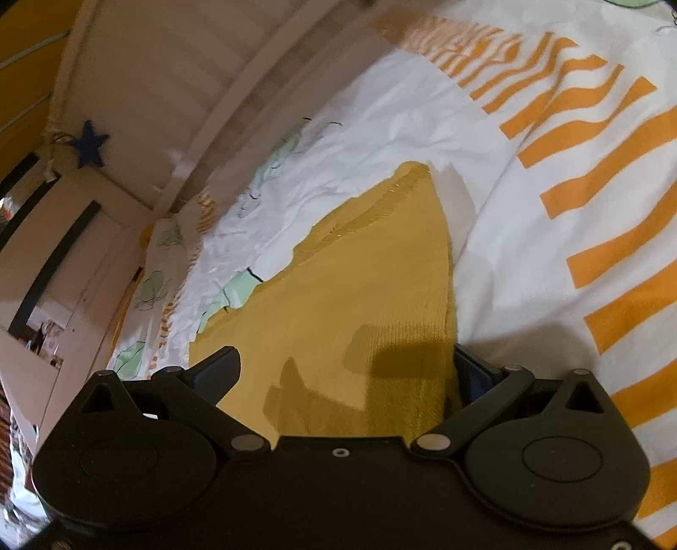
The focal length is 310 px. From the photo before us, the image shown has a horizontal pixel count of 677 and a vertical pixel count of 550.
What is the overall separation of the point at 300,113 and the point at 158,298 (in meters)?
0.663

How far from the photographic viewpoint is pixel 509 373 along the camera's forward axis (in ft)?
0.291

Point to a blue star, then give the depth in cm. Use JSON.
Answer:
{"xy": [87, 144], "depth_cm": 95.6}

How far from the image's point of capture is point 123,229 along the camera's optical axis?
1.156 metres

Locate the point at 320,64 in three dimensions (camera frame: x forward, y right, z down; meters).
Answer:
(0.733, -0.060, -0.596)

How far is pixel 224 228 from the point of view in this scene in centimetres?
73.2

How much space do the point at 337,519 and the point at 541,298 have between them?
0.330ft

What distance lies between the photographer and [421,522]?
0.037 m

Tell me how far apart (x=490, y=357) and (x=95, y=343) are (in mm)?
1281

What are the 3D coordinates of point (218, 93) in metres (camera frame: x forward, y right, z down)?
(0.888, -0.428, -0.637)

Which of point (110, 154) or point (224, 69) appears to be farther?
point (110, 154)

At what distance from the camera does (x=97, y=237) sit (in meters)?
1.050

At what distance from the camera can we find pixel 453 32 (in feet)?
0.970

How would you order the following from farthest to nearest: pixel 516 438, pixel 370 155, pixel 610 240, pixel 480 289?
pixel 370 155 > pixel 480 289 > pixel 610 240 > pixel 516 438

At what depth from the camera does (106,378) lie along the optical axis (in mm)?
70

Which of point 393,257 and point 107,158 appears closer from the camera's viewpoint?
point 393,257

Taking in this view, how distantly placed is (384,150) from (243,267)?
27.1 centimetres

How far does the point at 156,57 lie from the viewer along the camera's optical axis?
755 millimetres
